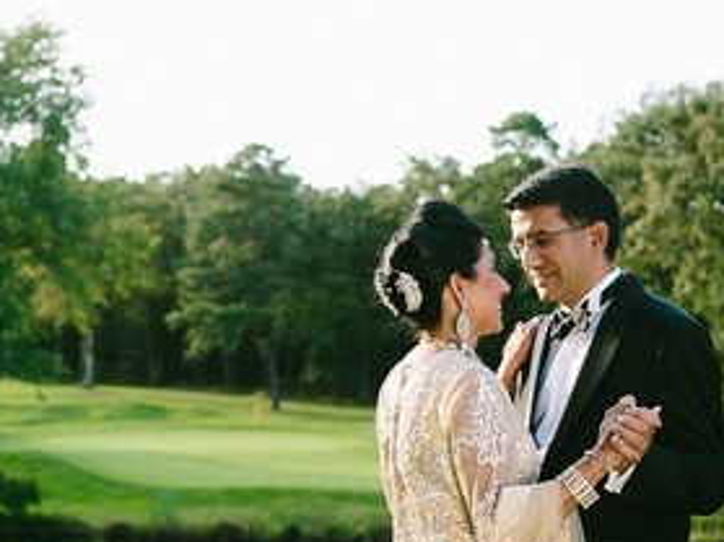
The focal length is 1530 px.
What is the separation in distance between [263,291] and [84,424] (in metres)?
14.6

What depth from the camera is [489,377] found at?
4970 mm

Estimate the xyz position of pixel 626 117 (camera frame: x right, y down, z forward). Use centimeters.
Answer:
(944, -546, 5588)

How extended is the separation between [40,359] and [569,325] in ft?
128

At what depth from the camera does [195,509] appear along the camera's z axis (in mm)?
37643

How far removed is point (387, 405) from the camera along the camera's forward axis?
17.1ft

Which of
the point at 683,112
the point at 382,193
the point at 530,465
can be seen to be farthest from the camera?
the point at 382,193

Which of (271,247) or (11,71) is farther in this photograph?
(271,247)

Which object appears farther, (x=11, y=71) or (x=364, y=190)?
(x=364, y=190)

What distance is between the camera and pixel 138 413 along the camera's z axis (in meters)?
61.9

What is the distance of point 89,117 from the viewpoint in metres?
45.2

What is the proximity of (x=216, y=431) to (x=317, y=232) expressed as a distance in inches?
700

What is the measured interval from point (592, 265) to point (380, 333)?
63655mm

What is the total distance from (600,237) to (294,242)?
210 ft

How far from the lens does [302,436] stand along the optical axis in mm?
53361

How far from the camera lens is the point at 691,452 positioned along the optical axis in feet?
17.0

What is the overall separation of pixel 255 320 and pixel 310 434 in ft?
47.6

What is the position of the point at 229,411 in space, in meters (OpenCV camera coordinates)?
(-5.69, 6.03, 65.58)

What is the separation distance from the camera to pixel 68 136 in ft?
145

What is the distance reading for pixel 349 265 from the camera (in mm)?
69550

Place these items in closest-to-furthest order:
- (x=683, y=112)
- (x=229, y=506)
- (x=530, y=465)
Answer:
(x=530, y=465) → (x=229, y=506) → (x=683, y=112)

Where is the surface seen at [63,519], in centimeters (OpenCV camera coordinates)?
(-737, 616, 3732)

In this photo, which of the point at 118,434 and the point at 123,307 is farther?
the point at 123,307
